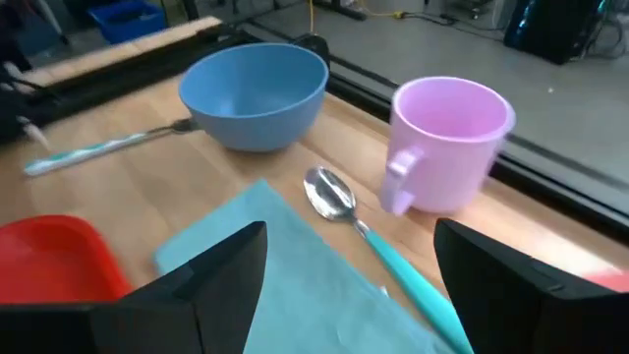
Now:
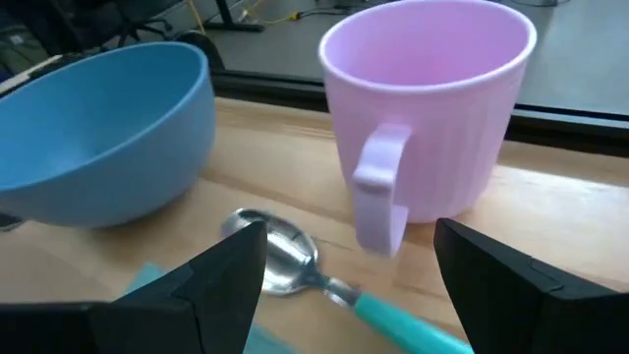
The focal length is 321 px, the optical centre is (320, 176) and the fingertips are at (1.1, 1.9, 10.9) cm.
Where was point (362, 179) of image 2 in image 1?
[392, 168]
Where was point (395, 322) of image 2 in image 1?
[386, 250]
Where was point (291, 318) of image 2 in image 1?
[330, 231]
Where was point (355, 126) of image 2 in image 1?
[399, 142]
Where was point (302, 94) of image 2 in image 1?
[375, 106]
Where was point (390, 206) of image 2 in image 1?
[402, 185]
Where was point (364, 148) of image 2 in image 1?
[397, 153]
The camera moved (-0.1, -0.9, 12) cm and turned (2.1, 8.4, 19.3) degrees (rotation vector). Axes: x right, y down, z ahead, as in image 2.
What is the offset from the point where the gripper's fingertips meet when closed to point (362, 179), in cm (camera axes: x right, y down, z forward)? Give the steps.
Match in image 1: (392, 168)
Lens distortion: small, but there's too little parallax to triangulate reliably
Depth ~ 10.2 cm
Right of the camera = (x - centre x) * depth / focal length = (362 - 320) * 10.2 / 321 = 1.3 cm
Down from the camera = (y - centre y) * depth / focal length = (179 - 176) * 10.2 / 321 = 0.1 cm
From the fingertips = (right, down, depth) - fingertips = (1.3, 0.1, 10.2) - (1.1, 1.9, 10.9) = (0.2, -1.8, -0.7) cm
Between the fingers? no
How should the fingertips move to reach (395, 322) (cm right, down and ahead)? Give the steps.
Match in image 1: (386, 250)
Lens distortion: small
Corrected for the turn = (386, 250) rotated by (-2.1, -8.4, -19.3) degrees = (361, 242)
Disparity in y = 242 - 322 = -80 px
Pixels from centre = 242 - 176 = 66 px
Depth = (focal length * move down - pixels from centre * move ahead) / disparity = (321 * (-0.9) - 66 * 12) / (-80) = (-288.9 - 792) / (-80) = -1080.9 / (-80) = 13.5 cm
Right of the camera = (x - centre x) * depth / focal length = (395 - 320) * 13.5 / 321 = 3.2 cm
Down from the camera = (y - centre y) * depth / focal length = (322 - 176) * 13.5 / 321 = 6.1 cm
From the fingertips = (right, down, depth) - fingertips = (3.2, 6.1, 13.5) - (1.1, 1.9, 10.9) = (2.1, 4.2, 2.6) cm
Between the fingers? no
